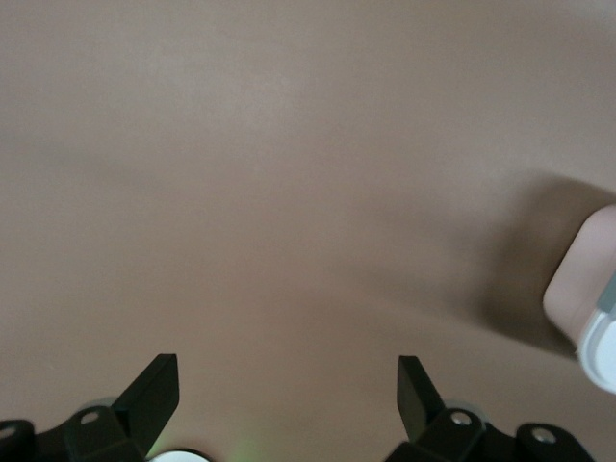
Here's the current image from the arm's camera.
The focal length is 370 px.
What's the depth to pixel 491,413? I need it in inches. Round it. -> 25 inches
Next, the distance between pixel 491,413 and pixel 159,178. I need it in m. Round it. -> 0.66 meters
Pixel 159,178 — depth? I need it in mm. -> 559 millimeters
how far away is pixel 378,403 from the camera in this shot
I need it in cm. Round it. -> 63 centimeters
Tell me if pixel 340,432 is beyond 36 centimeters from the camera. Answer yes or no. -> yes
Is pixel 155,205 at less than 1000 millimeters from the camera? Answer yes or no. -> yes
